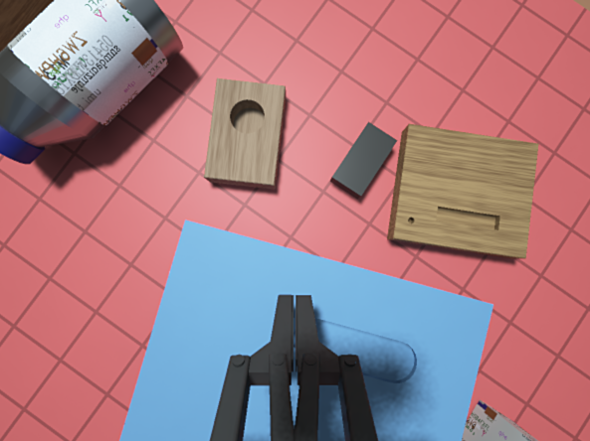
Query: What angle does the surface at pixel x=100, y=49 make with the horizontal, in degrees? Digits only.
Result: 43
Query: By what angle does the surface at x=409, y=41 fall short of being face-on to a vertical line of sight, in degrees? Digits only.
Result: 0
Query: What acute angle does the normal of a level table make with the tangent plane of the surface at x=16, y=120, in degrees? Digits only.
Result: 46
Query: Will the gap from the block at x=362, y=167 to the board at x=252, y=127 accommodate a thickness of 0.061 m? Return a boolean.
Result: False
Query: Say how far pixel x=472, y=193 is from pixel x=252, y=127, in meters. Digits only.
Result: 0.159
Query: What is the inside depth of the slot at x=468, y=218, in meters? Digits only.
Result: 0.005
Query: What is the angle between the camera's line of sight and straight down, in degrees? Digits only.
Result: 6
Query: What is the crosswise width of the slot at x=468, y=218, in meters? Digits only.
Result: 0.010
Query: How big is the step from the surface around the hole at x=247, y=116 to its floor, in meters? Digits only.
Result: 0.012
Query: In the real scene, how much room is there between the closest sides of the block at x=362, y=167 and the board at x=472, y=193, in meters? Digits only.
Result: 0.006
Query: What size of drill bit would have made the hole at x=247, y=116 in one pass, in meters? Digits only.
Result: 0.024
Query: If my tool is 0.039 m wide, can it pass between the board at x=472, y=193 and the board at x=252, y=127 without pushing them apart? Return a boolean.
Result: True
